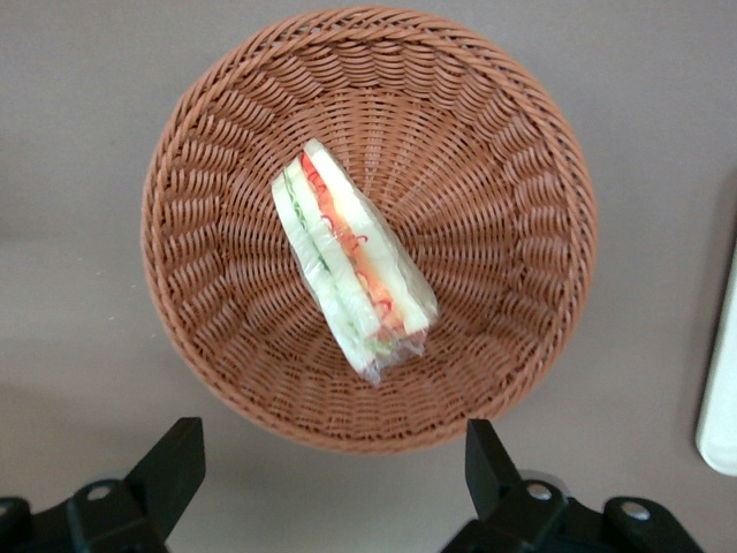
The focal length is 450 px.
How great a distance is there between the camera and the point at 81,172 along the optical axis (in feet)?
1.088

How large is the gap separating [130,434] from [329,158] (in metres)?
0.308

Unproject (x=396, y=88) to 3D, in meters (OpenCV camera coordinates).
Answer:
(0.017, -0.128, 0.294)

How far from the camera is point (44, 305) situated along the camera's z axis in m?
0.363

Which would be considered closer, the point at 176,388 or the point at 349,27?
the point at 349,27

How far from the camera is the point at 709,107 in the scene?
1.002 feet

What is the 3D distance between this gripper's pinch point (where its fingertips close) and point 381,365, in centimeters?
7.2

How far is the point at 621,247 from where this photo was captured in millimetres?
334

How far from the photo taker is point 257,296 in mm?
345

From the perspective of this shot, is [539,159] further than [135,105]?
No

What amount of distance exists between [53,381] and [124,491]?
353mm

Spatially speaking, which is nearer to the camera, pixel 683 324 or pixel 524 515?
pixel 524 515

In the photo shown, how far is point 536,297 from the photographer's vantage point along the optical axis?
30.9 centimetres

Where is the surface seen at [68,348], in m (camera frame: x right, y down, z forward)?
(-0.255, 0.055, 0.373)

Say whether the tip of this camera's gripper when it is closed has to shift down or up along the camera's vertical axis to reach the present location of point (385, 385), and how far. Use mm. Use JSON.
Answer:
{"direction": "down", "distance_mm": 30}

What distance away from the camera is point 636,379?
0.364m

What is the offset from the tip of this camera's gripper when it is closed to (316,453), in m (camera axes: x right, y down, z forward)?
(-0.037, 0.099, 0.230)

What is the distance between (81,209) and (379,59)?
250 millimetres

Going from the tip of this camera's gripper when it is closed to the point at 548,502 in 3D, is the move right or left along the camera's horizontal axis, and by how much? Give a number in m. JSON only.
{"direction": "right", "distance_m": 0.052}

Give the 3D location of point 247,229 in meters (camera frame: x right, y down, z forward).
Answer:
(-0.092, -0.039, 0.331)

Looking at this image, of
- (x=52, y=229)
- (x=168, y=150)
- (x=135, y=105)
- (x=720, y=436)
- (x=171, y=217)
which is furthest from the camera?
(x=720, y=436)

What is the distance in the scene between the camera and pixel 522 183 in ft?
0.981

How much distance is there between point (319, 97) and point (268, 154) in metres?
0.053

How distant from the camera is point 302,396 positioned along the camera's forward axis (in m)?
0.347

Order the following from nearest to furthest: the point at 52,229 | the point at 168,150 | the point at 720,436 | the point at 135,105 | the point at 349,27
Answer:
1. the point at 349,27
2. the point at 168,150
3. the point at 135,105
4. the point at 52,229
5. the point at 720,436

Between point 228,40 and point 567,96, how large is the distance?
23.6cm

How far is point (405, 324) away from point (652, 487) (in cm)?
32.5
